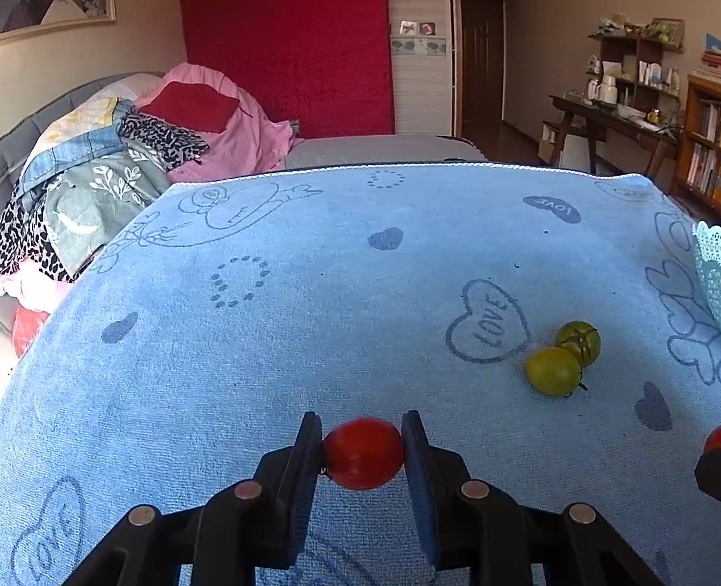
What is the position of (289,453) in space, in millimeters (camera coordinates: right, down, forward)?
(-20, 44, 92)

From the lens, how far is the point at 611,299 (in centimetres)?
23.7

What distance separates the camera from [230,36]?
7.759ft

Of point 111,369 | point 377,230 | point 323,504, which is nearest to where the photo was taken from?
point 323,504

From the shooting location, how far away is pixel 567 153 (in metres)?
2.300

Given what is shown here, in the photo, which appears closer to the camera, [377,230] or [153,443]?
[153,443]

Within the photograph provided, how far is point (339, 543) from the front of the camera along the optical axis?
0.122 meters

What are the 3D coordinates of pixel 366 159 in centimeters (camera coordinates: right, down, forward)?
(3.1, -65.9, 167.7)

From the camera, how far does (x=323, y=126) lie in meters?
2.758

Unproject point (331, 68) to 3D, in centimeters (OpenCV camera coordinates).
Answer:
(-22.8, -183.7, 249.8)

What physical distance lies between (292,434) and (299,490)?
92 mm

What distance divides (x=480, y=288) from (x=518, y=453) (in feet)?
0.431

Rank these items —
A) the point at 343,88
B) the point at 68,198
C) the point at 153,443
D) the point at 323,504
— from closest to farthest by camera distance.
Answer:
the point at 323,504 → the point at 153,443 → the point at 68,198 → the point at 343,88

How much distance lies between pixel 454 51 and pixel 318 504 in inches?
139.87

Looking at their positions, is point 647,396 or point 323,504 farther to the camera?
point 647,396

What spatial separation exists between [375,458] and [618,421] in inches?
6.03

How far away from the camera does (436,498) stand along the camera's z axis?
7.2 cm

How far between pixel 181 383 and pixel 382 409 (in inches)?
4.75

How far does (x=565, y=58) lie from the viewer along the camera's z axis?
97.95 inches

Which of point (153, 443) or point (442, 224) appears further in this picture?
point (442, 224)

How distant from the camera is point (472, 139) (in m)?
3.588

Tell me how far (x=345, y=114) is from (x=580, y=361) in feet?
9.736

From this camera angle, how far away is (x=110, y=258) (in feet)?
1.064
